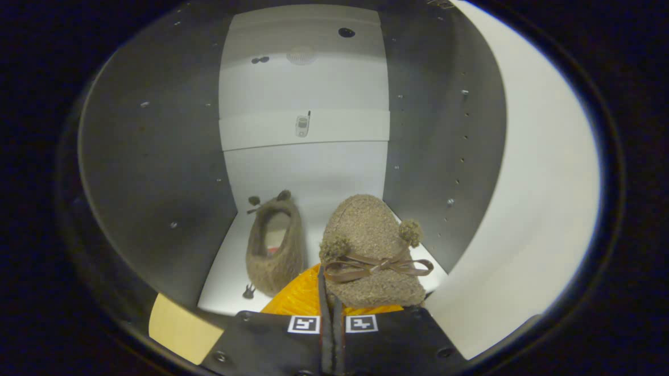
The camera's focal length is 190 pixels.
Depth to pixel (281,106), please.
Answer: 12 inches
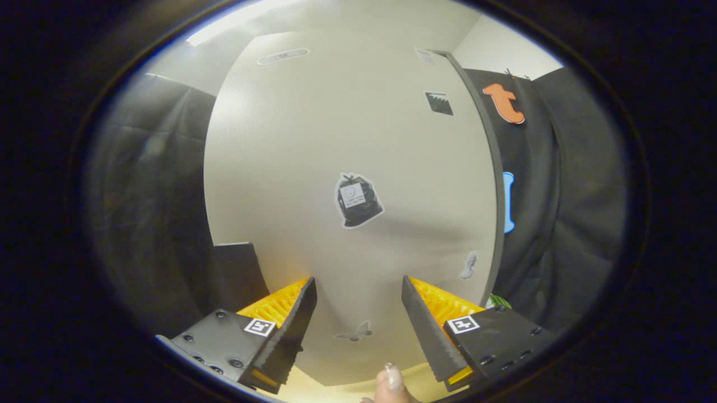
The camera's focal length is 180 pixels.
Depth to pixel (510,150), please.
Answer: 21 inches
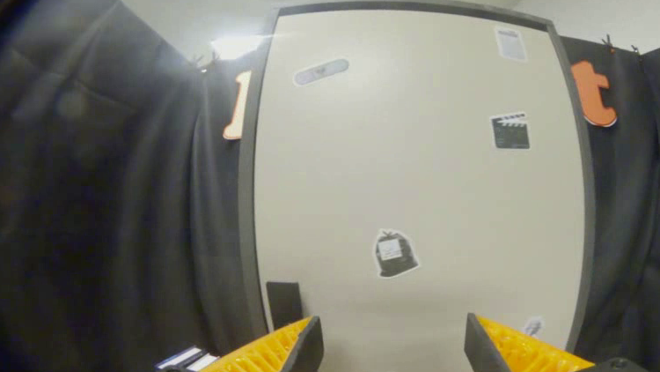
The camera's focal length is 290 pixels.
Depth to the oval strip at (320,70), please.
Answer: 10 inches
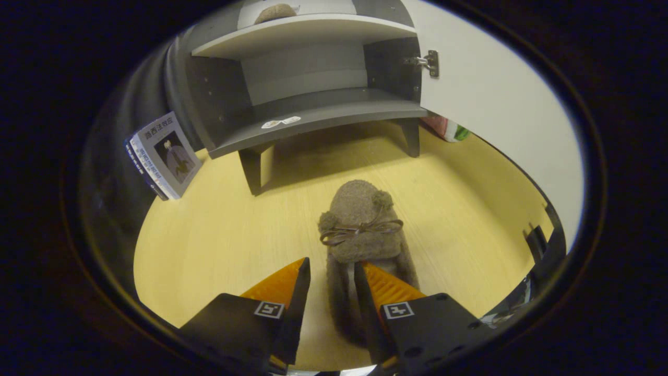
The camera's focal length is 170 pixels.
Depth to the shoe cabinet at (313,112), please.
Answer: 10 inches
